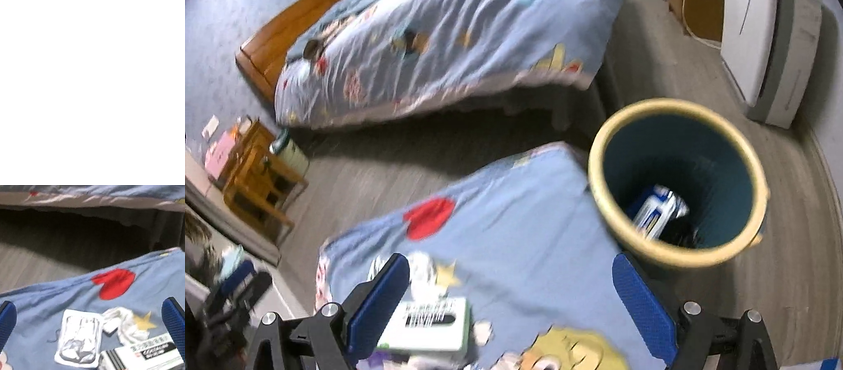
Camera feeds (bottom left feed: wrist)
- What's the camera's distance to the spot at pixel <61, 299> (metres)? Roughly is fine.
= 0.33
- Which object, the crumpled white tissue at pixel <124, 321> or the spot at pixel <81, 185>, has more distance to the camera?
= spot at pixel <81, 185>
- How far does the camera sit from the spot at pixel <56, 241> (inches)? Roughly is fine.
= 31
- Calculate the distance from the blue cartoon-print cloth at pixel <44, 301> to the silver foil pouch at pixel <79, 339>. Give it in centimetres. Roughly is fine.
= 9
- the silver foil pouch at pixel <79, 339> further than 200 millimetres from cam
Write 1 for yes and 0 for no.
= 1
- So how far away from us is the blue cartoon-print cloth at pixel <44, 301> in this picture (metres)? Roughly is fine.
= 0.33
